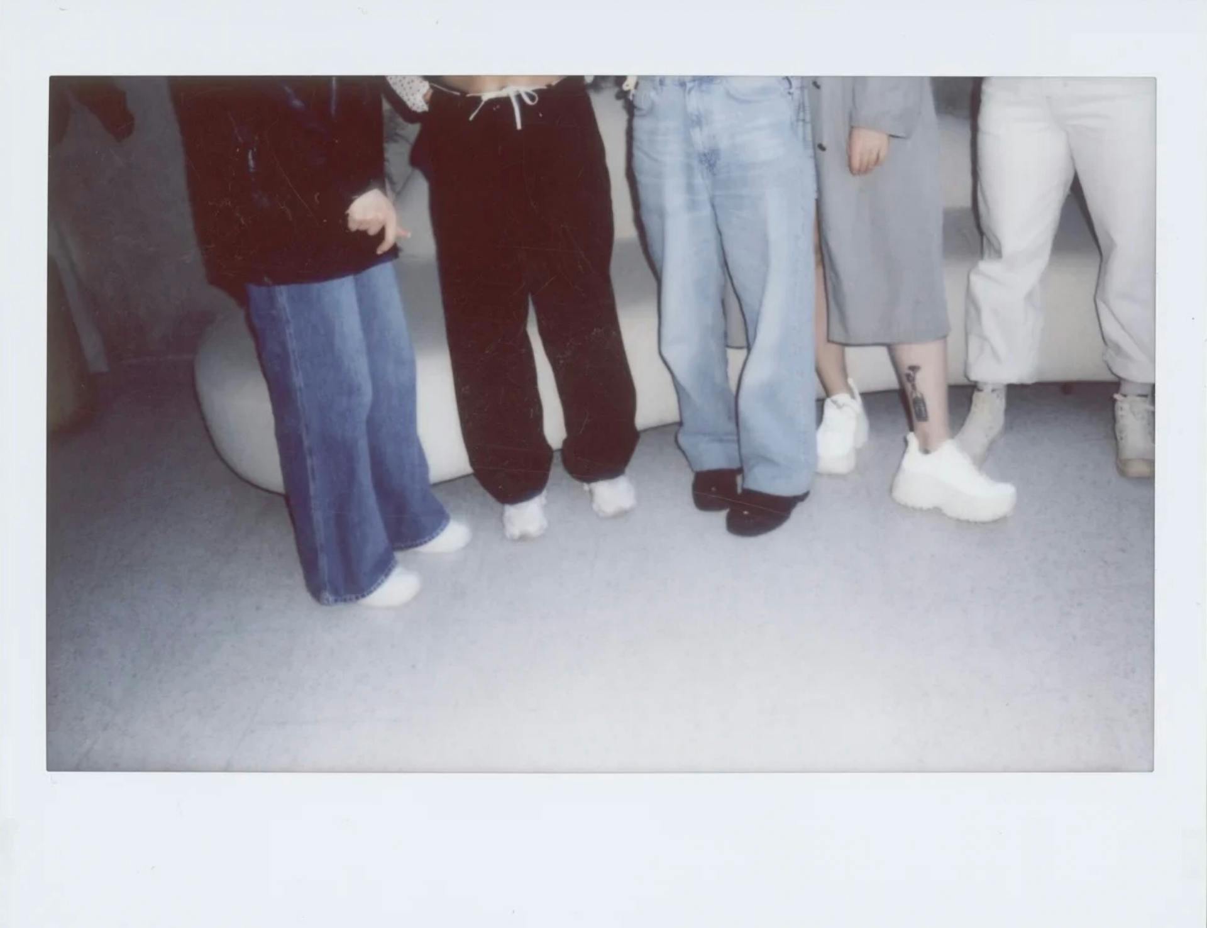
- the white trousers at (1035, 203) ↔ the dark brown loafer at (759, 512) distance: 1.0 m
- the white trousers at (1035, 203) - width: 0.4 m
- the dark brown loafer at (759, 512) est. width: 0.1 m
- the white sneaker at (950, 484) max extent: 0.3 m
